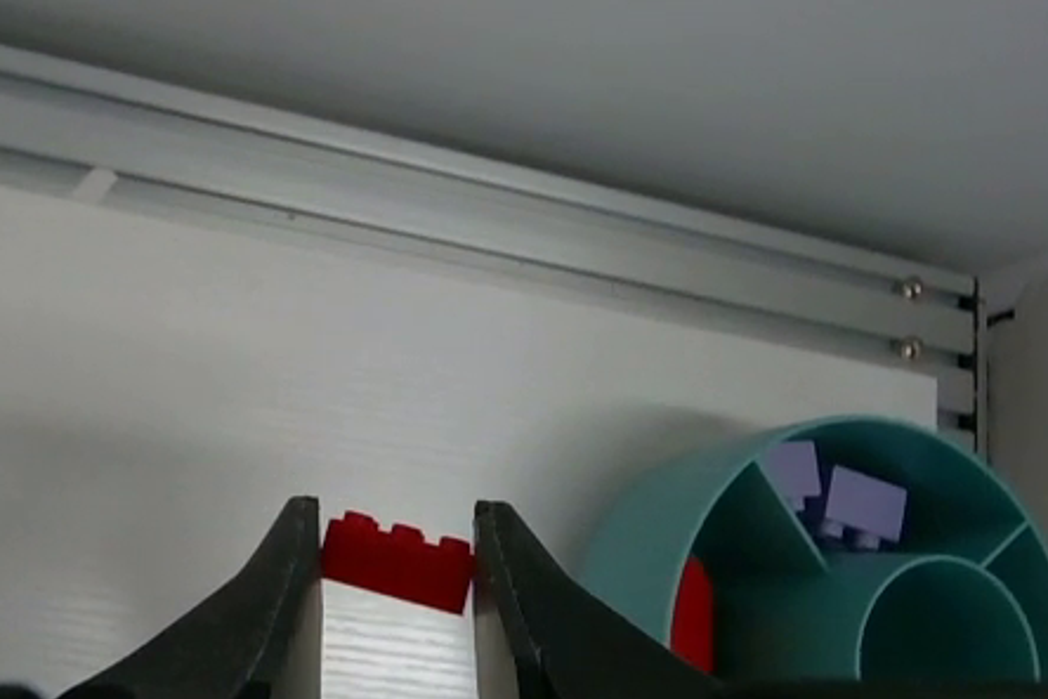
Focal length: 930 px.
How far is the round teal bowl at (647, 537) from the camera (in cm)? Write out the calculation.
Real size ≈ 14.8 cm
Edges: (586, 545), (1047, 550)
Apparent size = √((1047 − 586)² + (550 − 545)²) = 461 px
Distance = focal length × real size ÷ apparent size = 930 × 14.8 ÷ 461 = 29.9 cm
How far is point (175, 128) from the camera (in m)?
0.363
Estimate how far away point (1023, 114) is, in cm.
33.1
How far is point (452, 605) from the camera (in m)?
0.140
